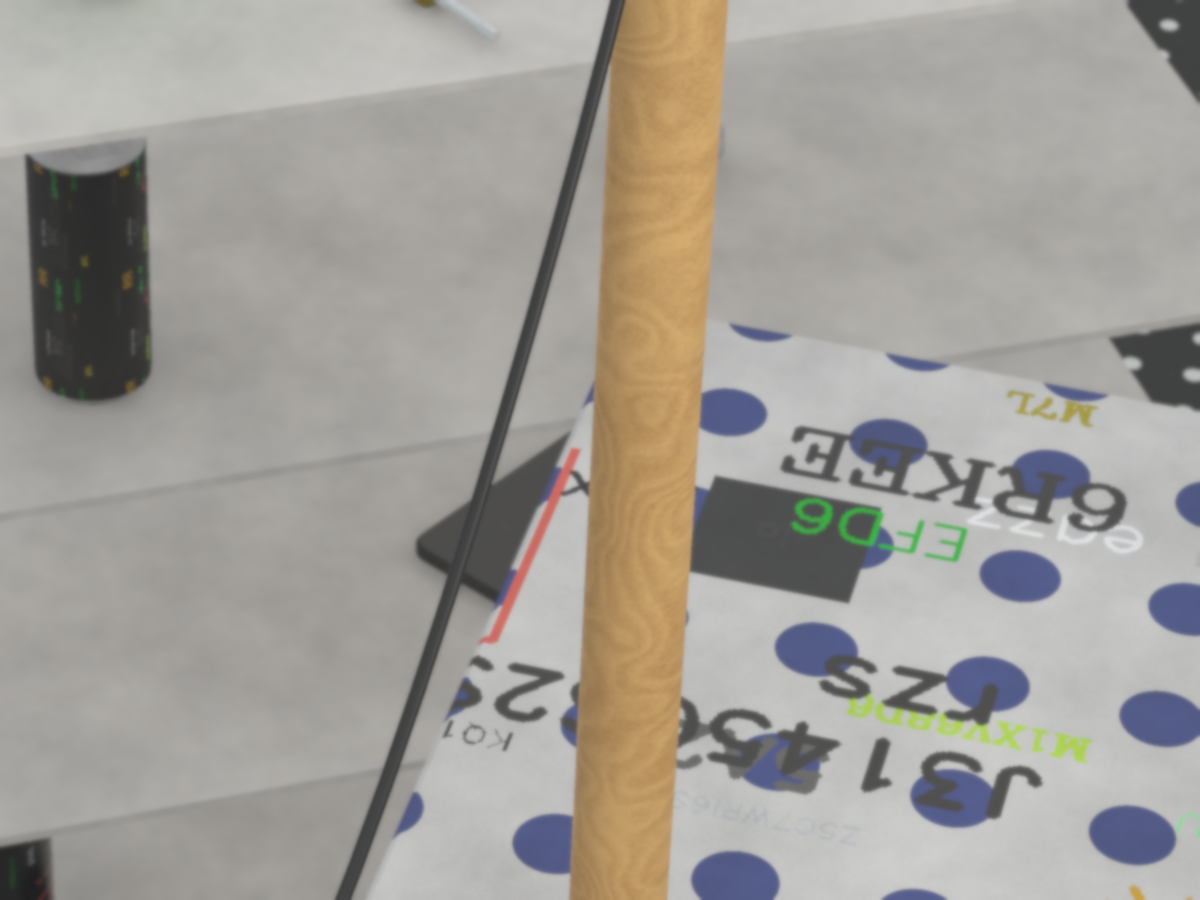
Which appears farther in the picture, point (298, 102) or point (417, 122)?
point (417, 122)

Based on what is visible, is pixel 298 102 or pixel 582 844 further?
pixel 298 102

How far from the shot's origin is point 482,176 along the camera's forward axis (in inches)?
87.16

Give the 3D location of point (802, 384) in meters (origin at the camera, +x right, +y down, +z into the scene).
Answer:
(0.069, -0.022, 1.564)

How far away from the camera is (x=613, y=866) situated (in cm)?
124.1

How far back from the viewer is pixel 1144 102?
90.05 inches

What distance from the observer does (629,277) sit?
3.674 feet

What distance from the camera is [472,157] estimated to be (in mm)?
2226

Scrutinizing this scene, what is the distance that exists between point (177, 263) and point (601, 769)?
3.162 feet

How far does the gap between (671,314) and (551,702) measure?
32.7 cm

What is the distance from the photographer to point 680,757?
1.413 metres

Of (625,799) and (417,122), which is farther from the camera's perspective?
(417,122)

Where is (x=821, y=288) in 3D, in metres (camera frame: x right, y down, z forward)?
(0.104, -0.076, 2.153)

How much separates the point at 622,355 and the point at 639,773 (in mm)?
139

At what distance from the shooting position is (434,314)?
2.125 m

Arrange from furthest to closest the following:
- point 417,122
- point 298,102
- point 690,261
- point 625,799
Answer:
point 417,122 > point 298,102 > point 625,799 > point 690,261

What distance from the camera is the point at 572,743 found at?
141.6 centimetres

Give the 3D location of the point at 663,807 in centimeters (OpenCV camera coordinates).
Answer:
(1.7, 9.6, 123.4)

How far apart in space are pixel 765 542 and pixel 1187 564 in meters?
0.138

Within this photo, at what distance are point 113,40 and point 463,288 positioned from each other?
10.27 inches

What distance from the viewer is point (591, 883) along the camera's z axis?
1.248 metres

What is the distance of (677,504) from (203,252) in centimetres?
101.6

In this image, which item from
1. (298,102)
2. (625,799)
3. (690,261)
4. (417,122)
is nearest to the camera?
(690,261)
